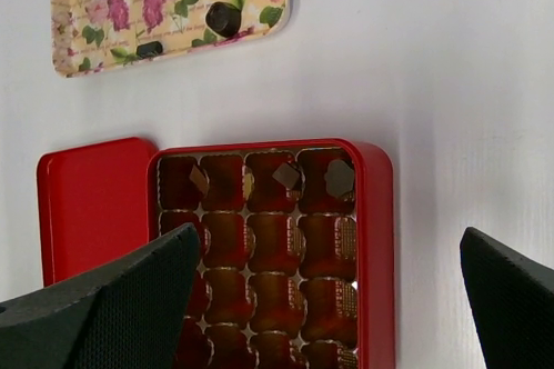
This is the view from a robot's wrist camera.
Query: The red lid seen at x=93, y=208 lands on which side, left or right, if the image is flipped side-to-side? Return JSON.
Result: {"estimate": "right"}
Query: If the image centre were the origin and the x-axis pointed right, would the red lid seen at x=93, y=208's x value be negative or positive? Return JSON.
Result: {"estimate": "negative"}
